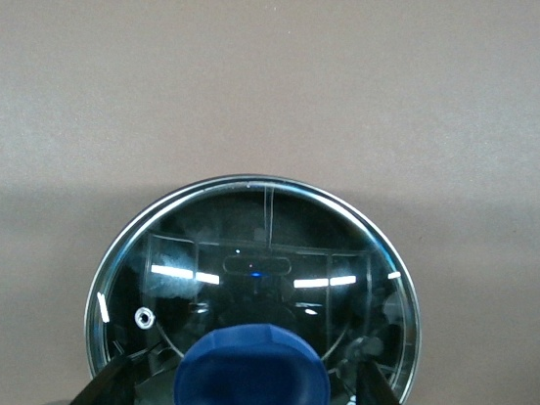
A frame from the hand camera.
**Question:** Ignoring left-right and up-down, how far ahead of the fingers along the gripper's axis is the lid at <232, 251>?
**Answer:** The lid at <232, 251>: 3.4 cm.

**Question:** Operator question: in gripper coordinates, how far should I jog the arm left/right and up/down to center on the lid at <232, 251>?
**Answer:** Move 0.9 cm to the left and 5.3 cm up.

